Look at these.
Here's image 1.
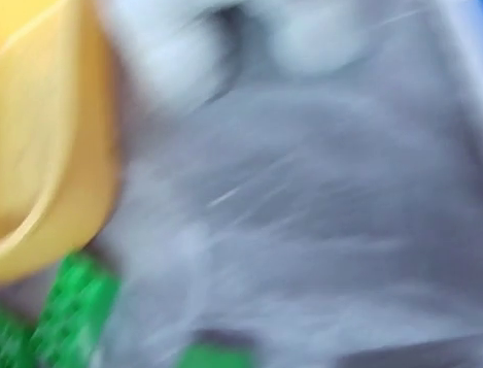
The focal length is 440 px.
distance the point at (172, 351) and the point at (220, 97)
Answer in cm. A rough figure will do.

around 14 cm

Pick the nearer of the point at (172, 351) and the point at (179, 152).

the point at (172, 351)

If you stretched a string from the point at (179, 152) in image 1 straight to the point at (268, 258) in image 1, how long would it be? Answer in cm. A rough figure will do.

around 8 cm

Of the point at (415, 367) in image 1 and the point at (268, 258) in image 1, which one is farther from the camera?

the point at (268, 258) in image 1

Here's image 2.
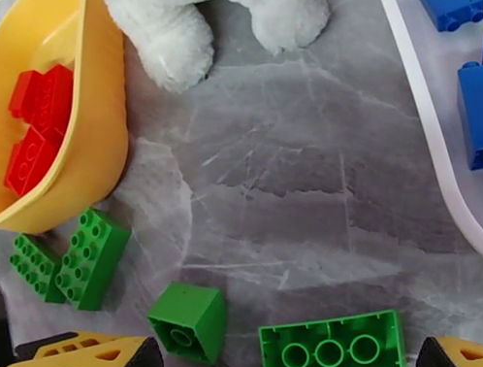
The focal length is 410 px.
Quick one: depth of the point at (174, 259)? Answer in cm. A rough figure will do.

around 24 cm

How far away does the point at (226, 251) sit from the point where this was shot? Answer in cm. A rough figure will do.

around 23 cm

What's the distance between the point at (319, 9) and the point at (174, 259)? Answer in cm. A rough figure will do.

around 17 cm

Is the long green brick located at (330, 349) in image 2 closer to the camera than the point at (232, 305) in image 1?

yep

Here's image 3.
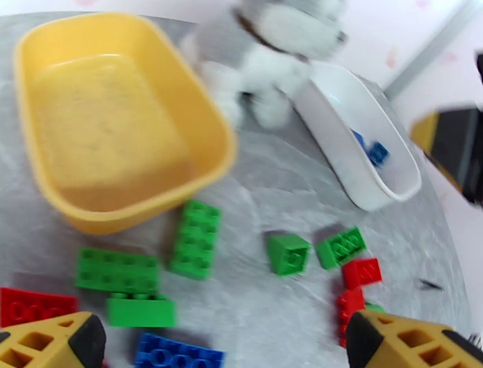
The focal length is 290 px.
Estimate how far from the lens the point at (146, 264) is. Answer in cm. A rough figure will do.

around 20 cm

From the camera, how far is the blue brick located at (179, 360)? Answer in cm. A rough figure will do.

around 17 cm

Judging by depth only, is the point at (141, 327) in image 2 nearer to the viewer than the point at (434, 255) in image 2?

nope

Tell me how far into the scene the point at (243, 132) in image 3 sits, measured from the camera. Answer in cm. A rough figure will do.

around 34 cm

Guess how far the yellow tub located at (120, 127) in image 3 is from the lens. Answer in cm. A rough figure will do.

around 27 cm

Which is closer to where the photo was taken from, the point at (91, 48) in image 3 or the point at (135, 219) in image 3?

the point at (135, 219) in image 3

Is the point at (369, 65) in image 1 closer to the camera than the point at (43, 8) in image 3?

yep

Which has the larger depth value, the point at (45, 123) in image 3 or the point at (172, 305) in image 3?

the point at (45, 123) in image 3

